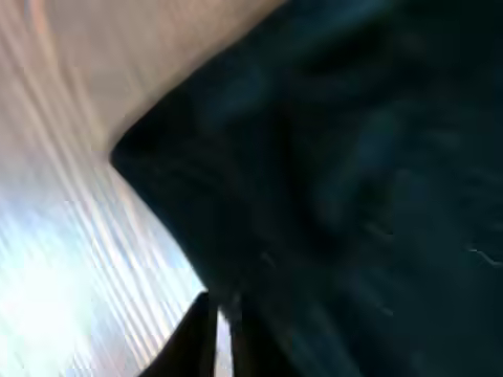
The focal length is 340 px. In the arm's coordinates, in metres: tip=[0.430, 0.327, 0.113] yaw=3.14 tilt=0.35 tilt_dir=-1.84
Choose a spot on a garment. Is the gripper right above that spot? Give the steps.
Garment: pixel (341, 165)
Spot straight below the gripper: (208, 223)
Error right in the image ≈ 0.077 m
Error up in the image ≈ 0.035 m
Image right, in the arm's axes = (cos(yaw), sin(yaw)) = (cos(3.14), sin(3.14)) = (-1.000, 0.002)
Image up, in the arm's axes = (-sin(yaw), cos(yaw)) = (-0.002, -1.000)
Move = error right × image right + error up × image up = 0.077 × (-1.000, 0.002) + 0.035 × (-0.002, -1.000) = (-0.077, -0.035) m
Goal = tip + move = (0.430, 0.327) + (-0.077, -0.035) = (0.353, 0.292) m
Length of the move = √((-0.077)² + (-0.035)²) = 0.085 m
Lined up (within 0.02 m)? 0.085 ≥ 0.02, so no
